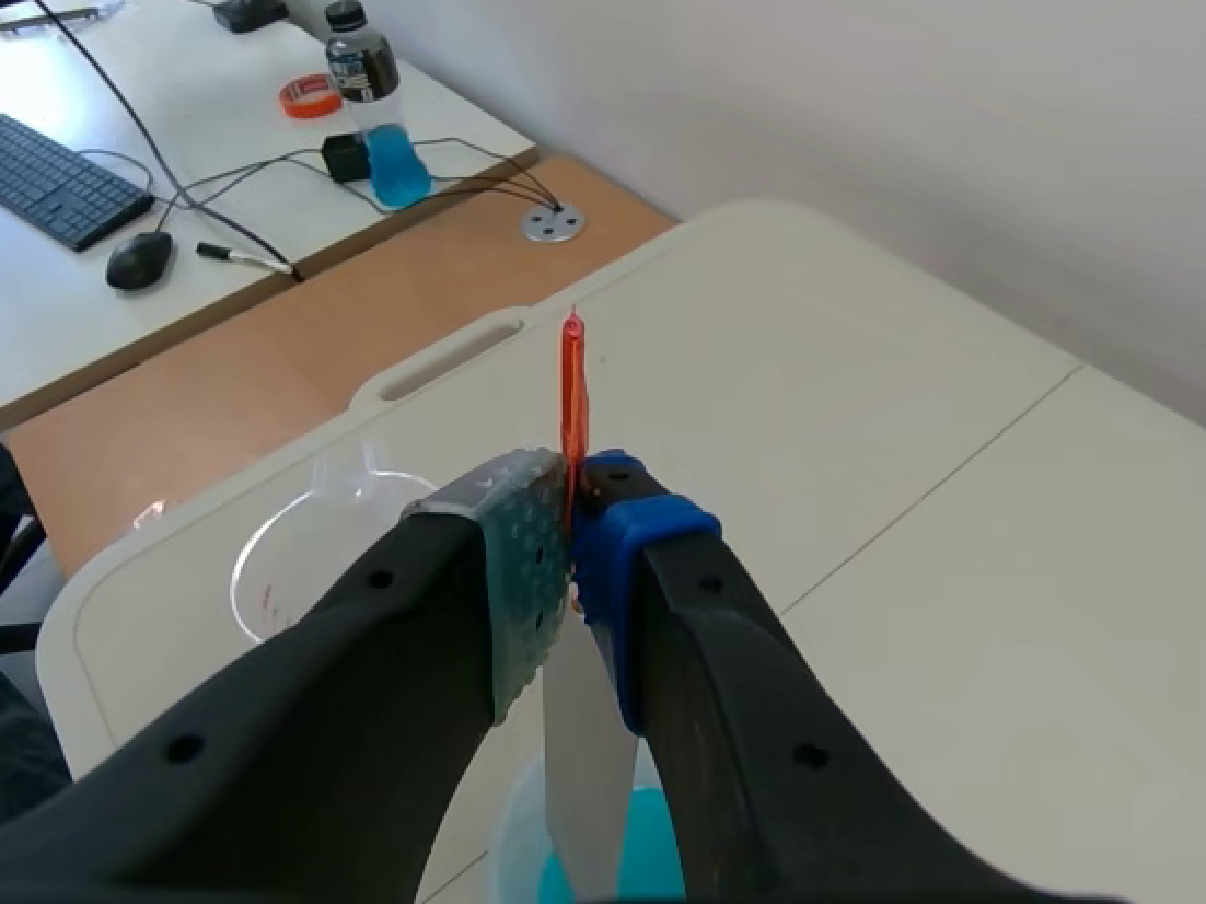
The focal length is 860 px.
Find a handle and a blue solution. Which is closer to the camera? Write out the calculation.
Handle: pixel (390, 386), depth ≈ 54.5 cm
Blue solution: pixel (401, 182), depth ≈ 101.8 cm
Compare the depths: 54.5 < 101.8
Answer: handle
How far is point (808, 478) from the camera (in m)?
0.464
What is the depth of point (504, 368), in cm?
53.1
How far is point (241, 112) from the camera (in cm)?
119.9
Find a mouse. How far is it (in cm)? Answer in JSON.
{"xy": [138, 261], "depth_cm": 95.6}
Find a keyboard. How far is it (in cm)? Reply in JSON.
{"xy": [55, 189], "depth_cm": 108.5}
